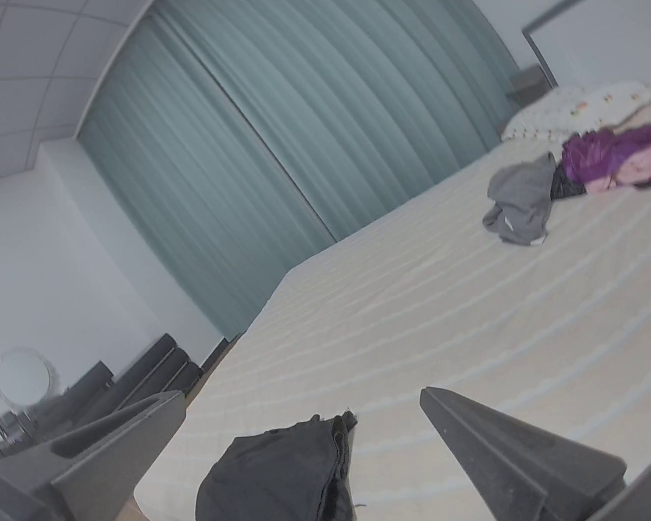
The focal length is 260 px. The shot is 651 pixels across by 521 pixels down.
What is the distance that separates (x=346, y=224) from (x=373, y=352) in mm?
1365

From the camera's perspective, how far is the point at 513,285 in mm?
420

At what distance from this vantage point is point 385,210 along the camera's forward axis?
171.9 centimetres

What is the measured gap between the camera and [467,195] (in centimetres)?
90.0

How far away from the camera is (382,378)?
17.21 inches

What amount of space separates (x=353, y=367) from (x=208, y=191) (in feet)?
6.167

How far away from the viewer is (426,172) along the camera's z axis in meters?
1.576

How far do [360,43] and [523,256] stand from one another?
1.563m

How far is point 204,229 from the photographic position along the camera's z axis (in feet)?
6.755

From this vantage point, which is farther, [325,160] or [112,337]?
[112,337]

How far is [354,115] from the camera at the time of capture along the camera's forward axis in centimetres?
150.9

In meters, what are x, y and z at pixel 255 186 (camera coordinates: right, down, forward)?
(-0.508, -0.550, 1.816)

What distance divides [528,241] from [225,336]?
2693 mm

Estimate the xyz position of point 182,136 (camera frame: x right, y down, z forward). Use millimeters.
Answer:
(-1110, -999, 1745)

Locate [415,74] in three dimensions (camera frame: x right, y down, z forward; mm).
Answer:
(565, -1118, 1342)

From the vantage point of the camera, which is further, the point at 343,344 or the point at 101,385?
the point at 101,385

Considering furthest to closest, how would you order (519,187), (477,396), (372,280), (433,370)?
(372,280) → (519,187) → (433,370) → (477,396)

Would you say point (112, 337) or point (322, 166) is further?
point (112, 337)

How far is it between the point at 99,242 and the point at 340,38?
98.98 inches

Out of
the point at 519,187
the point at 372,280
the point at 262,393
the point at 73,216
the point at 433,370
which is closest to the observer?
the point at 433,370

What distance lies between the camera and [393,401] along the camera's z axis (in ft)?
1.239

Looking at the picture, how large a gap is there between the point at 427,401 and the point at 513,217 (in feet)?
1.852

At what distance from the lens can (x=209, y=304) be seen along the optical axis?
241.0 cm
